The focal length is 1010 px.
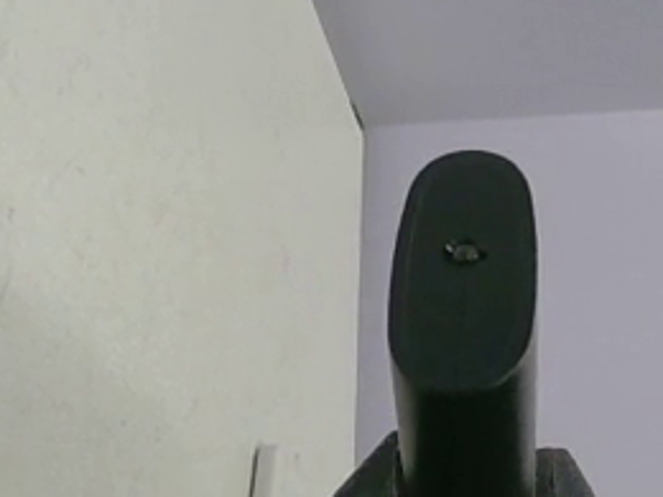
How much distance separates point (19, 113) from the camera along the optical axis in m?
0.396

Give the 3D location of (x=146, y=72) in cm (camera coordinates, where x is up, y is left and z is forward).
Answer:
(8.4, 8.6, 51.6)

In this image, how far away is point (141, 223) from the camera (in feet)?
1.618

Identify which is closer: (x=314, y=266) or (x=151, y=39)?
(x=151, y=39)

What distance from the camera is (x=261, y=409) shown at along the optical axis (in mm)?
648

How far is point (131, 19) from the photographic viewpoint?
1.645 feet

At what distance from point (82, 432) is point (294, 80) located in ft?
1.415

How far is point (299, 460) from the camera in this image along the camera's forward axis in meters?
0.723

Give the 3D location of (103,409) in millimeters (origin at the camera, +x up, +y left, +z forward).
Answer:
(-68, 94, 438)

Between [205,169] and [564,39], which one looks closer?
[205,169]

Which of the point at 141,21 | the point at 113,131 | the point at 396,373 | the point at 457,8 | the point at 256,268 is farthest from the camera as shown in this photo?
the point at 457,8

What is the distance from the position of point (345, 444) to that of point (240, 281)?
0.931 ft

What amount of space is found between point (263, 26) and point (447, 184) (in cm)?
63.2

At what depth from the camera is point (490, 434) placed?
8.8cm

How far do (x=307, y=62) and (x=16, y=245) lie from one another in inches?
19.01

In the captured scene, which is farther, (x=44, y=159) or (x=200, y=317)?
(x=200, y=317)

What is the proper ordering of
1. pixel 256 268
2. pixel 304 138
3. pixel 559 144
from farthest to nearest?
pixel 559 144 → pixel 304 138 → pixel 256 268

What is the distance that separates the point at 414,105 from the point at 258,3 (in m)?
0.361

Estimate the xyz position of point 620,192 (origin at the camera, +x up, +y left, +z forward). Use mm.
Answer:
(58, -291, 991)

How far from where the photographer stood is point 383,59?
98.4 centimetres

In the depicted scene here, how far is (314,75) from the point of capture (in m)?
0.862

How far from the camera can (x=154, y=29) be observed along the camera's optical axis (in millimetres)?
528

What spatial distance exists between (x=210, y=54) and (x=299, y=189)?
19.6 cm
